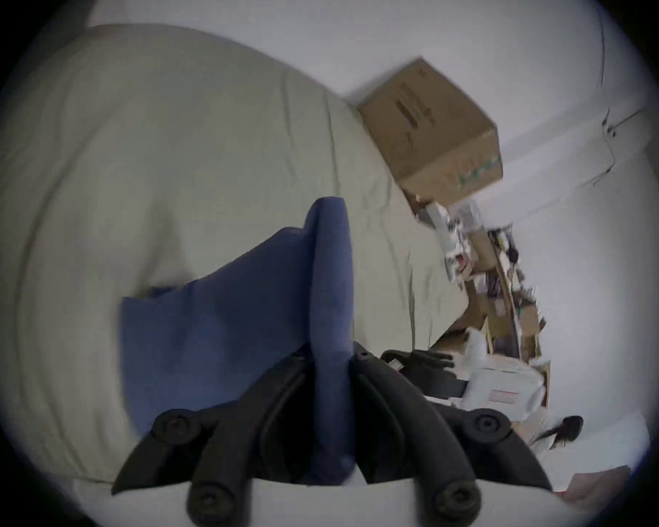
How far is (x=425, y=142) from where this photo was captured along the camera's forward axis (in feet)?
2.279

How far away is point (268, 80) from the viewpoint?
44.8cm

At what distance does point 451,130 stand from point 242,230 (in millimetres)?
840

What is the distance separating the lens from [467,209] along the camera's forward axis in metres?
1.098

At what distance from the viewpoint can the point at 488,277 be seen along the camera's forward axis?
4.302 feet

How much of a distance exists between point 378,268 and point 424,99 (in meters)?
0.850

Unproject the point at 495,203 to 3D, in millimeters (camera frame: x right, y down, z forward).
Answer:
(1948, -689, 1849)

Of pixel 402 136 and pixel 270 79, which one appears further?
pixel 402 136

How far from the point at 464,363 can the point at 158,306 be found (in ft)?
1.150

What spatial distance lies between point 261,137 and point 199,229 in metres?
0.242

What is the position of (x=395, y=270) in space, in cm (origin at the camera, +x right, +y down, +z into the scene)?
(15.9, 1.7, 48.4)

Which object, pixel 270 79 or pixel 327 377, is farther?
pixel 270 79

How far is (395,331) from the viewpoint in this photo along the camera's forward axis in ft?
1.300

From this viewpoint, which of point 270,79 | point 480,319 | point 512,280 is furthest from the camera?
point 512,280

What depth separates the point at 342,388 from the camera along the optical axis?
0.080 metres

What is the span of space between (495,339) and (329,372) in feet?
5.730

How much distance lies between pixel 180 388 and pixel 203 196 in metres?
0.223

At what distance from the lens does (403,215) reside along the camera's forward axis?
671 mm

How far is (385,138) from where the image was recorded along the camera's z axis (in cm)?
83.0

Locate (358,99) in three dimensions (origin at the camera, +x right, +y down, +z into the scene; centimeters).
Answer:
(15.8, -91.2, 91.1)

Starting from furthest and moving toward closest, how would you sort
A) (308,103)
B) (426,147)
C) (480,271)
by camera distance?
(480,271)
(426,147)
(308,103)

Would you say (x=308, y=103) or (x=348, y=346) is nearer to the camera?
(x=348, y=346)

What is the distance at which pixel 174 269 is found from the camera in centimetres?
17.9
